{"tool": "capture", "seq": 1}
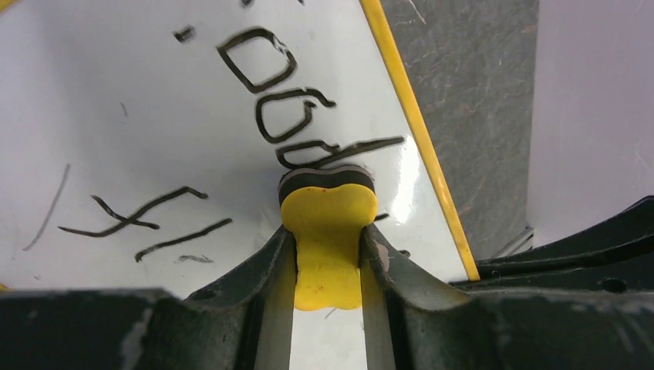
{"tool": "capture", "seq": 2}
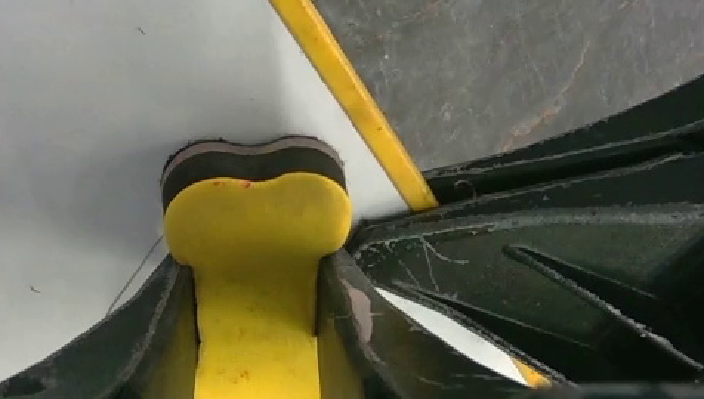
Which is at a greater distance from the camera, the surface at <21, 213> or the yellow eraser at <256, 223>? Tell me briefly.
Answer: The more distant is the surface at <21, 213>.
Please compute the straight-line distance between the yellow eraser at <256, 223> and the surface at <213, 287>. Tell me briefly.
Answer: Close to 18 millimeters.
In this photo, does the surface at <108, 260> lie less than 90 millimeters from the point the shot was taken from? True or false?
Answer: false
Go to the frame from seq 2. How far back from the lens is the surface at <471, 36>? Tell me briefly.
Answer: Roughly 389 millimeters from the viewpoint.
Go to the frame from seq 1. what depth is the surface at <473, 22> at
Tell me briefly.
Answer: 439 millimeters from the camera.
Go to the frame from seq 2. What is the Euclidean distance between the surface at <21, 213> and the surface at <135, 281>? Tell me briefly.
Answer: ~32 millimeters
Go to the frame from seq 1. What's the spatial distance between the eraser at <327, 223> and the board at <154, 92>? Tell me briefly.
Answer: It's about 78 millimeters.
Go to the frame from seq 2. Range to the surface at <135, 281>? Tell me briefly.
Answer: The camera is 152 millimeters from the surface at <135, 281>.
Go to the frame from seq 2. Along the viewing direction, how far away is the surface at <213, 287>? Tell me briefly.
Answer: About 128 millimeters from the camera.
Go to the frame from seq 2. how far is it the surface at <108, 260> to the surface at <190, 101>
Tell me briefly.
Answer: Looks like 50 millimeters.
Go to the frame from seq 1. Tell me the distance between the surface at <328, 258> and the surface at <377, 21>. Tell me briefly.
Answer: I'd say 88 millimeters.
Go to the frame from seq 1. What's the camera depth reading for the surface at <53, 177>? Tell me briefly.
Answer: It's 131 millimeters away.
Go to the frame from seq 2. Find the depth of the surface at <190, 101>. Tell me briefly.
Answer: It's about 127 millimeters away.
